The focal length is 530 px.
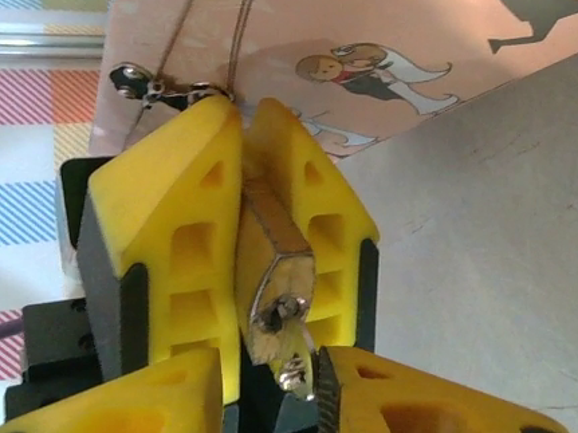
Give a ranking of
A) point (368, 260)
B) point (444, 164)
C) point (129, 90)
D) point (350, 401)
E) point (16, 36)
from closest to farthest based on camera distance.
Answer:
point (350, 401)
point (368, 260)
point (129, 90)
point (444, 164)
point (16, 36)

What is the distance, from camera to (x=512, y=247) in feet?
0.644

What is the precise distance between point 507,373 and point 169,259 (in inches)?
6.11

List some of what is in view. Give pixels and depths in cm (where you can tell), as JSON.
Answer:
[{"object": "padlock", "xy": [266, 243], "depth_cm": 10.0}, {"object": "key", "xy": [289, 343], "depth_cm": 11.0}, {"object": "box", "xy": [443, 15]}]

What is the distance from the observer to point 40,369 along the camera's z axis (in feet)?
0.452

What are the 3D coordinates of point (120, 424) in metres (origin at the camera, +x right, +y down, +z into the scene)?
(-0.023, 0.028, 0.073)

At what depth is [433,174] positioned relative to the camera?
0.232 m

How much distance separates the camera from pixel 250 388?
139 millimetres

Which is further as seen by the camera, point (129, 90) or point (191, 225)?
point (129, 90)

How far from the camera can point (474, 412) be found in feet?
0.228

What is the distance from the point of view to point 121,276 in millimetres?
97

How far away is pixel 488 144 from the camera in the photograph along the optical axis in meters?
0.201

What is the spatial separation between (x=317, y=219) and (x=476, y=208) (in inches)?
4.40

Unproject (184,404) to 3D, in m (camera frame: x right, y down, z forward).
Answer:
(-0.014, 0.025, 0.071)

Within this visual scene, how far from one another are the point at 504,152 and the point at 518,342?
7.0cm

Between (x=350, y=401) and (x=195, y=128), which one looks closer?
(x=350, y=401)

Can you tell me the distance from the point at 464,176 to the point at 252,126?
0.397 feet

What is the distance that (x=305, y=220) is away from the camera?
11.4cm
